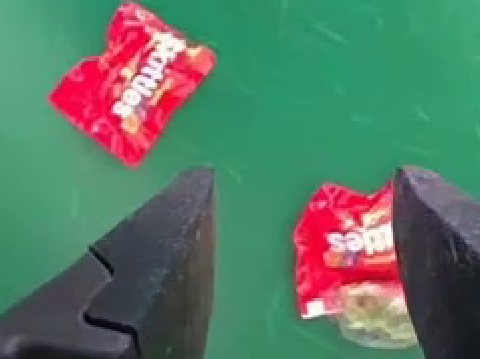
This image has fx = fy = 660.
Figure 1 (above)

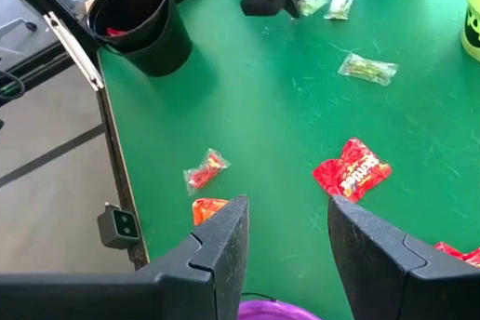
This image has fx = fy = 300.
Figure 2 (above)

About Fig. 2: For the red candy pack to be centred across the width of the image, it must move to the left.
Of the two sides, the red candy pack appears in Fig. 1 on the left.
